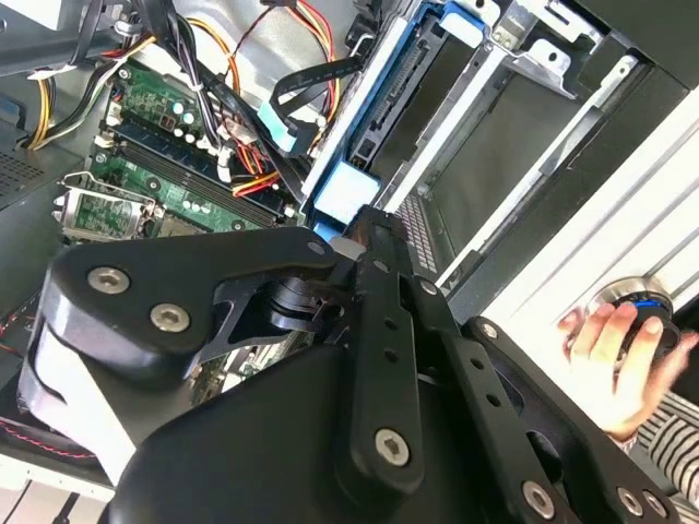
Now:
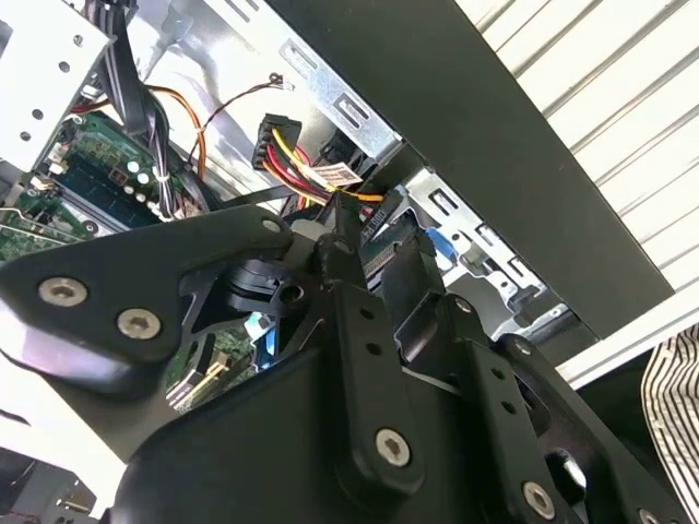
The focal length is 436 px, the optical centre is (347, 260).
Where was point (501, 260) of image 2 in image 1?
[537, 7]
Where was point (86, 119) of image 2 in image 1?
[131, 73]
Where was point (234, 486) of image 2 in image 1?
on the gripper
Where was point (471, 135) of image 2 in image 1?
out of view
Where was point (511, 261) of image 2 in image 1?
[549, 5]
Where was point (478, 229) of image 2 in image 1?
out of view
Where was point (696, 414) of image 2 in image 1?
out of view
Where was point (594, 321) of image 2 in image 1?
[676, 62]
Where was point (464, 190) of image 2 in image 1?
out of view
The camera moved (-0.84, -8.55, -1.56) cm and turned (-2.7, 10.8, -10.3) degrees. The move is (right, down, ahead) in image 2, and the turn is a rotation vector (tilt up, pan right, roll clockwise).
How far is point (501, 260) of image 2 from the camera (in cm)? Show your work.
In image 1: (537, 7)
Lens distortion: small
With the camera's turn undone = (537, 7) rotated by (2.7, -10.8, 10.3) degrees = (491, 28)
Shift in y = 28 − 260 = -232 px
Pixels from centre = 28 − 260 = -232 px
Depth = (focal length × move down − pixels from centre × move ahead) / shift = (436 × (-8.55) − (-232) × (-1.56)) / (-232) = (-3727.8 − 361.92) / (-232) = -4089.72 / (-232) = 17.6 cm
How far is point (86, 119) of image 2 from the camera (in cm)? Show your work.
In image 1: (131, 73)
Lens distortion: small
With the camera's turn undone = (131, 73) rotated by (2.7, -10.8, 10.3) degrees = (56, -25)
Shift in y = -25 − 119 = -144 px
Pixels from centre = -25 − 260 = -285 px
Depth = (focal length × move down − pixels from centre × move ahead) / shift = (436 × (-8.55) − (-285) × (-1.56)) / (-144) = (-3727.8 − 444.6) / (-144) = -4172.4 / (-144) = 29.0 cm
